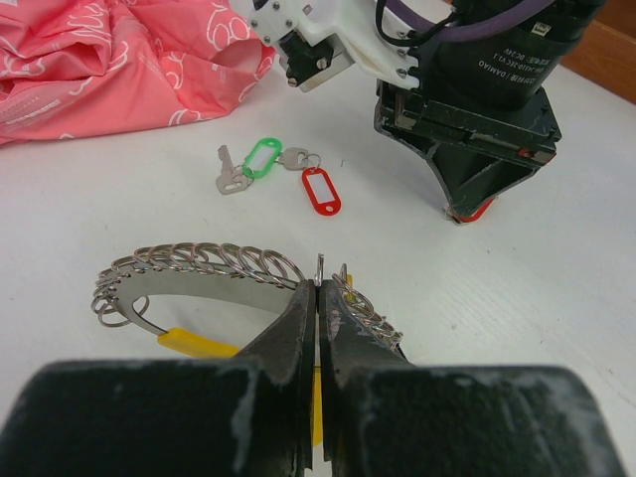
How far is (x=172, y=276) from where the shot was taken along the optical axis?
0.154 m

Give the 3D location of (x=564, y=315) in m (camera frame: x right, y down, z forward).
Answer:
(0.167, 0.054, 0.266)

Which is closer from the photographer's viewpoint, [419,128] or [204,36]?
[419,128]

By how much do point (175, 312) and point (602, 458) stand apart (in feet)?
0.836

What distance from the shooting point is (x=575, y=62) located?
0.406 metres

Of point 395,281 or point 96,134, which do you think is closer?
point 395,281

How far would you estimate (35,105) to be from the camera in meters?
0.297

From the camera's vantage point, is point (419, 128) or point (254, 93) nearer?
point (419, 128)

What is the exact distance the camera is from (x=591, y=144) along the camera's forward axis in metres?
0.357

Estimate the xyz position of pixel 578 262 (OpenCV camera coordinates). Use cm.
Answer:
(19.2, 1.9, 28.9)

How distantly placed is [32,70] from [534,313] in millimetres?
408

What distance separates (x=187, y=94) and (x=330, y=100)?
13.1cm

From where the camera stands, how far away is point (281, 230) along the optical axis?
29.0 centimetres

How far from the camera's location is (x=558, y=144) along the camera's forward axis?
0.355 m

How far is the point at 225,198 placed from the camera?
0.993 ft

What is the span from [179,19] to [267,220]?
0.668ft

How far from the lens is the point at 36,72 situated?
0.294 metres
